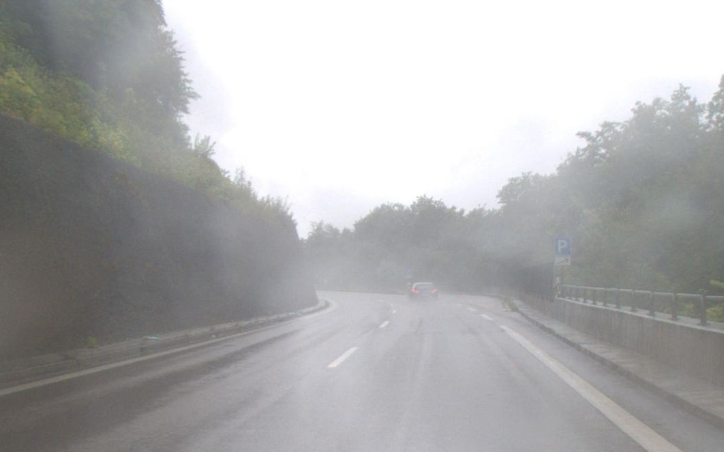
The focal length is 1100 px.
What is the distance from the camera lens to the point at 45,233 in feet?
77.0

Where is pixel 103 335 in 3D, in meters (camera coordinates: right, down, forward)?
(-5.72, 2.36, 25.09)

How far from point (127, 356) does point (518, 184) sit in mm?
18617

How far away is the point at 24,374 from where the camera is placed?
18057mm

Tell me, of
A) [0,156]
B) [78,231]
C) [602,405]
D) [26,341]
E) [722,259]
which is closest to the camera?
[26,341]

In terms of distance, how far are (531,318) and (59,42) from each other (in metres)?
48.6

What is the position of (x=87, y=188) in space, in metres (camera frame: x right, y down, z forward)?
(-6.66, -0.87, 27.75)

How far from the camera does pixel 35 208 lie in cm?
2333

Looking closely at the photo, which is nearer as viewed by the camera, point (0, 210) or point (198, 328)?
point (0, 210)

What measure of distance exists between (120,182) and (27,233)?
849cm

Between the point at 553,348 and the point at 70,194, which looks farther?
the point at 553,348

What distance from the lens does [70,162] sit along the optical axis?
87.8ft

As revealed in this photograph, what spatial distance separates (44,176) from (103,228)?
3515mm

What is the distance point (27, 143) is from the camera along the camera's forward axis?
24353mm

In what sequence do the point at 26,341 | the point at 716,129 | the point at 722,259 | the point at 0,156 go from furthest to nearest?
1. the point at 722,259
2. the point at 716,129
3. the point at 0,156
4. the point at 26,341

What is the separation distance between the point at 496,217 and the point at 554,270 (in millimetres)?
2696

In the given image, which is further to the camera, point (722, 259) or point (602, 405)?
point (602, 405)

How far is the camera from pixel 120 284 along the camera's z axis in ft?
90.6

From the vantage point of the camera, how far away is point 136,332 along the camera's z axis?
27.4 meters

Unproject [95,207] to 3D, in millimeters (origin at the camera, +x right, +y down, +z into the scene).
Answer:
(-6505, -405, 27807)

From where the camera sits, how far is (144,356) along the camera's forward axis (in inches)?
964

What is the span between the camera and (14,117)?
26.7 meters

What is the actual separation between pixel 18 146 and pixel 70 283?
2.91 m
